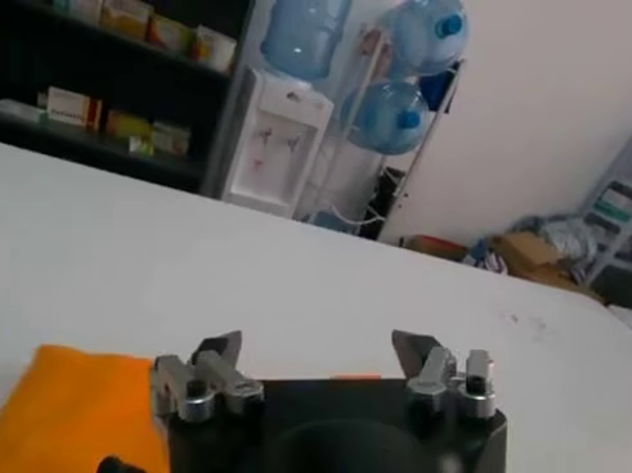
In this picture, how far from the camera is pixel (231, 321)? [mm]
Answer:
393 mm
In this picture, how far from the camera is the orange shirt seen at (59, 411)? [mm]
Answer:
242 mm
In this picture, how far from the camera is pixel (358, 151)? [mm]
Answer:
2043 mm
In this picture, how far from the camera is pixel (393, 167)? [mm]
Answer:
2120 mm
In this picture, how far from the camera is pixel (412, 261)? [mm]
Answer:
694 mm
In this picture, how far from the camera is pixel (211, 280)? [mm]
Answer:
440 mm
